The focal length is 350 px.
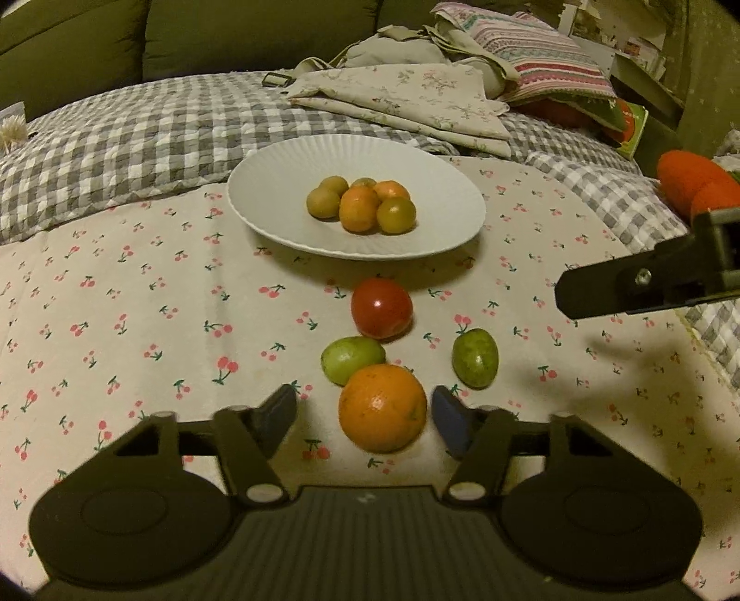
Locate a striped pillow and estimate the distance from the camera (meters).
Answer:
(536,55), 0.453 meters

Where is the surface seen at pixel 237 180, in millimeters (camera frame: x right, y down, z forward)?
(-104, -105, 252)

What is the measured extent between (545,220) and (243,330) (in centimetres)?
31.2

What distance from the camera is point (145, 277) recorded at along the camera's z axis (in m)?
0.217

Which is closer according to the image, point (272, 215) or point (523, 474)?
point (523, 474)

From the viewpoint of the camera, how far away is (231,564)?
40mm

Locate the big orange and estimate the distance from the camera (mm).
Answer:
(382, 407), 144 mm

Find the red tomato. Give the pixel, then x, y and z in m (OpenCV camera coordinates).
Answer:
[381,307], at (0.009, -0.002, 0.196)

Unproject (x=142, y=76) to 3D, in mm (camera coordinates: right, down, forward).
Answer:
(-528, -554, 539)

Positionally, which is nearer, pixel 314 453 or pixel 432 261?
pixel 314 453

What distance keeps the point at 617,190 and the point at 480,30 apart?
1.431 feet

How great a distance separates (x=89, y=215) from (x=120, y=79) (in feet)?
1.890

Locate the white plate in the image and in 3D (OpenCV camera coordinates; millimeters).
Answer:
(277, 184), at (-77, -110, 280)

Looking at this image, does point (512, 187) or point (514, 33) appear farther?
point (514, 33)

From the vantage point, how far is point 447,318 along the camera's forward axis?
228mm

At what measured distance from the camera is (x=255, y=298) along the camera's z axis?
0.218 m

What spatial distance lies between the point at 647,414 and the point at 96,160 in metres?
0.547

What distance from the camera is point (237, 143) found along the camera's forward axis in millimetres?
307

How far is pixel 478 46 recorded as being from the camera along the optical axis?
48.7 cm

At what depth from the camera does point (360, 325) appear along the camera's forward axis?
0.200 metres

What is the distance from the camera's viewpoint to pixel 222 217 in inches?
10.68
